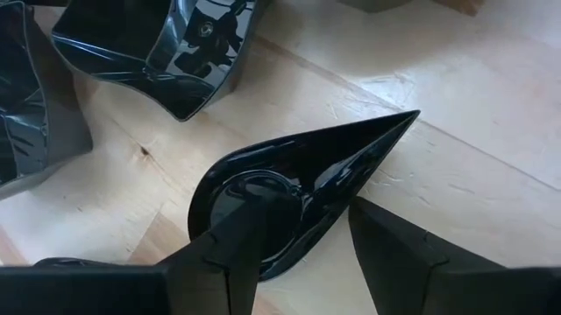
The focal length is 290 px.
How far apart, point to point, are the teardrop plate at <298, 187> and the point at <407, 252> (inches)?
approx 1.7 inches

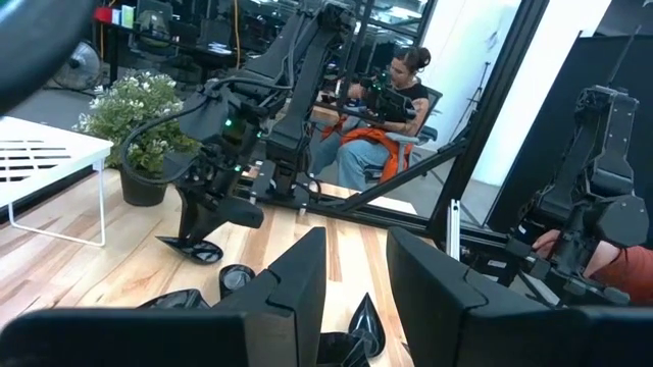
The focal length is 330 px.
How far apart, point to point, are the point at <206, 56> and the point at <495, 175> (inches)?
approx 132.8 inches

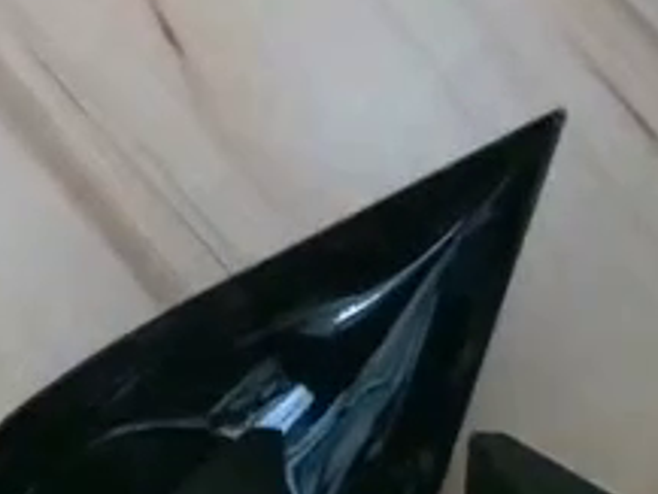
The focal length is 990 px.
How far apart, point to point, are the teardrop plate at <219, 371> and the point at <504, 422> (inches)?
approx 1.4 inches

